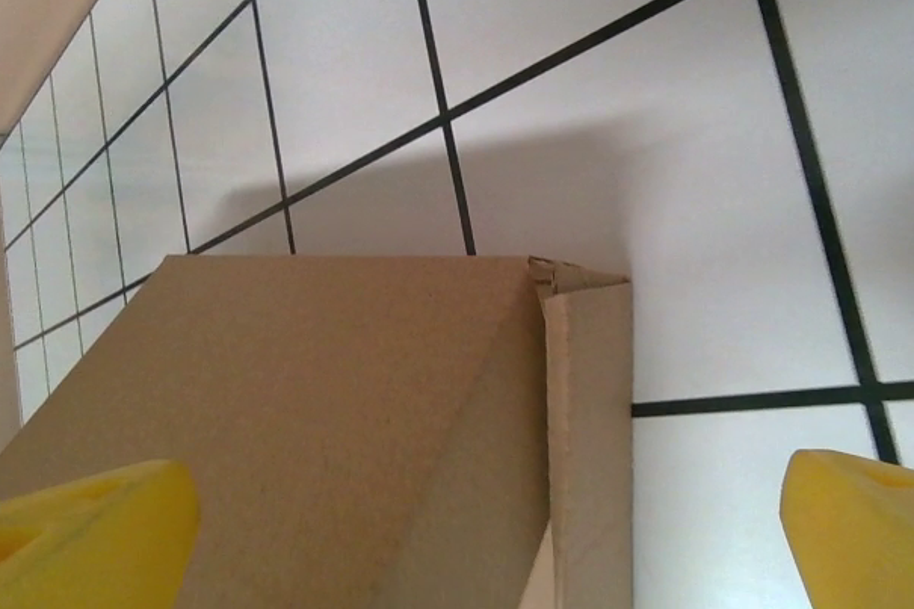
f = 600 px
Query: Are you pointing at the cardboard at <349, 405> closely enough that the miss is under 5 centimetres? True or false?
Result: True.
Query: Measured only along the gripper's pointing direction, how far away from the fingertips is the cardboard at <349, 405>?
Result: About 3.6 centimetres.
